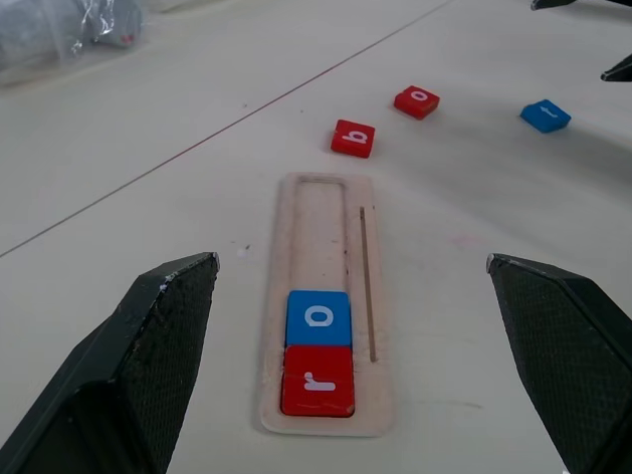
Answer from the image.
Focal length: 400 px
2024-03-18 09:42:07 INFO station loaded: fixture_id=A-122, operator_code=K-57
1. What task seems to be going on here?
Placing letter blocks in a tray
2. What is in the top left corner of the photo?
It is a clear plastic bag with something greyish inside.
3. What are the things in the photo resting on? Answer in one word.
Table
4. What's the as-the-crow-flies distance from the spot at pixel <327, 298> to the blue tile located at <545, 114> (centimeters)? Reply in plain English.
Approximately 26.5 centimetres.
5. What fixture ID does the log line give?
A-122
